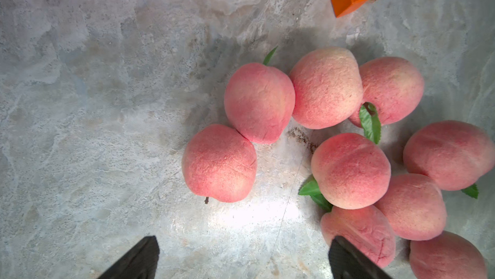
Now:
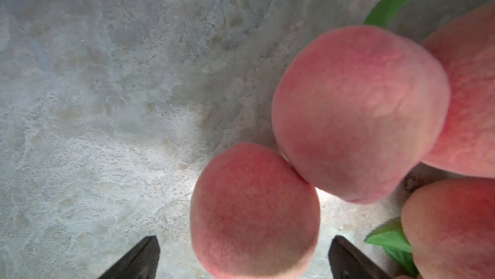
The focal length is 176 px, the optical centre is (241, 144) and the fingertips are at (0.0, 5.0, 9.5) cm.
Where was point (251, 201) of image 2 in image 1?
[216, 141]
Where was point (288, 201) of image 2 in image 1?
[235, 141]
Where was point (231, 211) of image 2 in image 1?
[206, 147]
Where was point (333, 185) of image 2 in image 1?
[251, 126]
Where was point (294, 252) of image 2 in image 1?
[241, 166]
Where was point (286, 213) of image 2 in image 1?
[234, 146]
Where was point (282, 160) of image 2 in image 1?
[231, 127]
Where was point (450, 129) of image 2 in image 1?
[301, 103]
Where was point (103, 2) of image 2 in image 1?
[125, 55]
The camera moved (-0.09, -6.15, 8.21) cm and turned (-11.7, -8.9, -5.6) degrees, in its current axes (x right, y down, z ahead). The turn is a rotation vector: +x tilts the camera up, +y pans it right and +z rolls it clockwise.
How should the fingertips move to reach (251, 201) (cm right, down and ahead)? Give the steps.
Match in image 1: (216, 141)
Lens distortion: small
Without the rotation = (216, 141) rotated by (11.7, 8.9, 5.6) degrees = (245, 103)
Shift in y = 103 - 201 = -98 px
Pixels from centre = 103 - 144 = -41 px
Depth = (focal length · move down - pixels from centre · move ahead) / shift = (176 · (-6.15) - (-41) · 8.21) / (-98) = (-1082.4 - (-336.61)) / (-98) = -745.79 / (-98) = 7.6 cm
Right of the camera ≈ 0.4 cm
Down from the camera ≈ 2.3 cm
Offset = (right, down, depth) - fingertips = (0.4, 2.3, 7.6) - (0.0, 5.0, 9.5) = (0.4, -2.7, -1.9) cm
Between the fingers? no
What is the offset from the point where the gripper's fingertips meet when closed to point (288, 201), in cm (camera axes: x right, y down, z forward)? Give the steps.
Match in image 1: (235, 141)
Lens distortion: small
Without the rotation = (235, 141) rotated by (11.7, 8.9, 5.6) degrees = (265, 105)
Shift in y = 105 - 201 = -96 px
Pixels from centre = 105 - 144 = -39 px
Depth = (focal length · move down - pixels from centre · move ahead) / shift = (176 · (-6.15) - (-39) · 8.21) / (-96) = (-1082.4 - (-320.19)) / (-96) = -762.21 / (-96) = 7.9 cm
Right of the camera ≈ 2.1 cm
Down from the camera ≈ 2.4 cm
Offset = (right, down, depth) - fingertips = (2.1, 2.4, 7.9) - (0.0, 5.0, 9.5) = (2.1, -2.6, -1.6) cm
Between the fingers? no
